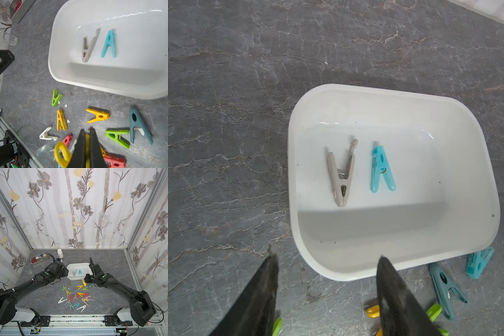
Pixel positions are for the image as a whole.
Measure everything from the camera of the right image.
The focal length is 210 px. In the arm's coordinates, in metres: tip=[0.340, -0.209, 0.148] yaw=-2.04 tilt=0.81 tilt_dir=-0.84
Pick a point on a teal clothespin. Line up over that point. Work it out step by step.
Teal clothespin: at (381, 169)
Going straight down, the gripper lands at: (277, 234)
Error right in the image ≈ 0.124 m
Error up in the image ≈ 0.070 m
Image right, in the arm's axes = (cos(yaw), sin(yaw)) = (cos(-2.04), sin(-2.04)) = (-0.452, -0.892)
Image up, in the arm's axes = (-sin(yaw), cos(yaw)) = (0.892, -0.452)
Move = error right × image right + error up × image up = 0.124 × (-0.452, -0.892) + 0.070 × (0.892, -0.452) = (0.006, -0.142) m
New position = tip + move = (0.340, -0.209) + (0.006, -0.142) = (0.346, -0.351) m
Length of the move = √(0.006² + (-0.142)²) = 0.142 m
Already lined up (within 0.02 m)? 0.142 ≥ 0.02, so no
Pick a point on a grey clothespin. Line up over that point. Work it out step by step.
Grey clothespin: at (340, 176)
Going straight down, the gripper lands at: (277, 234)
Error right in the image ≈ 0.067 m
Error up in the image ≈ 0.059 m
Image right, in the arm's axes = (cos(yaw), sin(yaw)) = (cos(-2.04), sin(-2.04)) = (-0.452, -0.892)
Image up, in the arm's axes = (-sin(yaw), cos(yaw)) = (0.892, -0.452)
Move = error right × image right + error up × image up = 0.067 × (-0.452, -0.892) + 0.059 × (0.892, -0.452) = (0.022, -0.086) m
New position = tip + move = (0.340, -0.209) + (0.022, -0.086) = (0.362, -0.295) m
Length of the move = √(0.022² + (-0.086)²) = 0.089 m
Already lined up (within 0.02 m)? 0.089 ≥ 0.02, so no
